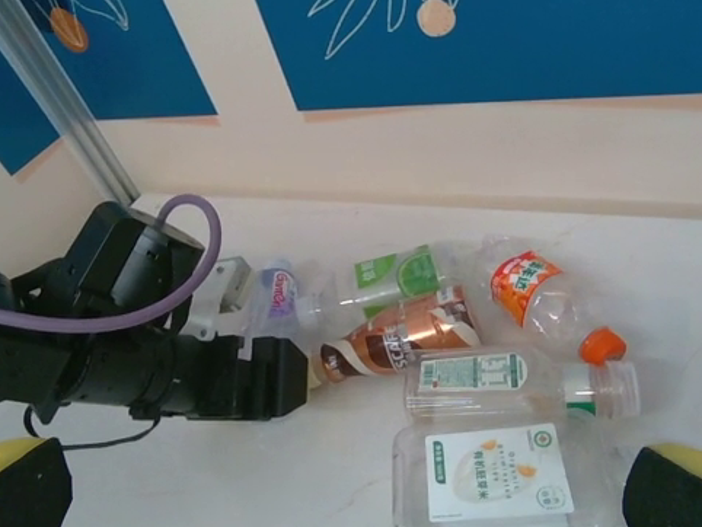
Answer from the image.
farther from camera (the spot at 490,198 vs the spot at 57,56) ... spot at 57,56
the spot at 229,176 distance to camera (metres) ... 0.80
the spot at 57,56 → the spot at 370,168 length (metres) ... 0.48
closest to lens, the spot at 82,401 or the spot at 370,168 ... spot at 82,401
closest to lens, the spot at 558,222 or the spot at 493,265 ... spot at 493,265
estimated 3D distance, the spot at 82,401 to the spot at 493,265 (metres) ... 0.34
